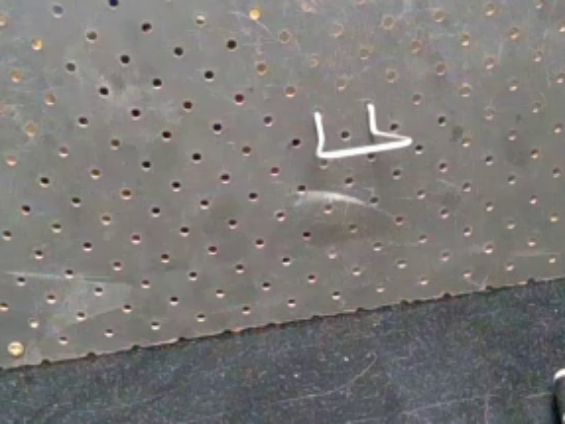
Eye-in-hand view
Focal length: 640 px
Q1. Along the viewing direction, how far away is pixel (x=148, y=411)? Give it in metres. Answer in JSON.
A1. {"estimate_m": 0.313}

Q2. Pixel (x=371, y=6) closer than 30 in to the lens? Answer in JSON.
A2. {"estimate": true}

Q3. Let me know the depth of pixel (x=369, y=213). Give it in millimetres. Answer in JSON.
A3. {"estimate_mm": 351}

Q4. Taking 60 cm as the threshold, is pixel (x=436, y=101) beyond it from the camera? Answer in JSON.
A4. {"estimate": false}

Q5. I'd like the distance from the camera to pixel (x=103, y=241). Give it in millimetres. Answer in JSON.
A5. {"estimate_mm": 336}

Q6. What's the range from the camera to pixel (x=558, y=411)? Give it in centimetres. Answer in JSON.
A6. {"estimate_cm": 29.1}

